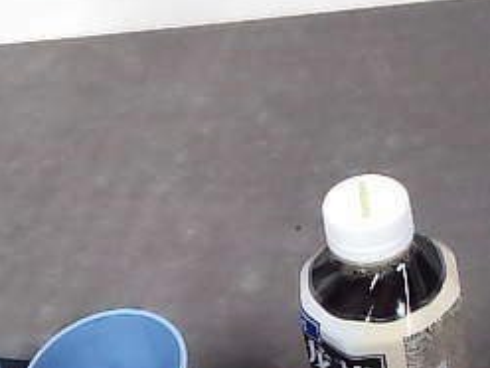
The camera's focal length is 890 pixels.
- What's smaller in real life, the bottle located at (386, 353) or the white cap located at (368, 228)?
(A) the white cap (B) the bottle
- (A) the white cap
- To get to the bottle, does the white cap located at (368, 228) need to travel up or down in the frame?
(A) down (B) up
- (A) down
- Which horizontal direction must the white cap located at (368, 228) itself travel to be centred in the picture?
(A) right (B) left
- (B) left
